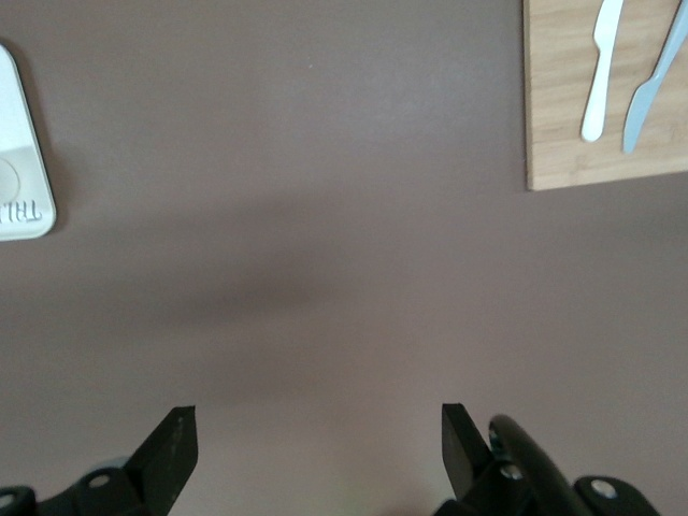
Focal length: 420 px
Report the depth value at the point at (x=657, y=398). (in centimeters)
57.9 centimeters
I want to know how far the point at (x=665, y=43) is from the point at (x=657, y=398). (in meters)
0.458 meters
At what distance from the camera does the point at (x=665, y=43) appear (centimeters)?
44.9 centimeters
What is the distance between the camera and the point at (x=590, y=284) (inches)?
21.0 inches
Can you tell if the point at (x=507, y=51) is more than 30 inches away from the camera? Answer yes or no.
no
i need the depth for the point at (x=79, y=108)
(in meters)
0.465 meters
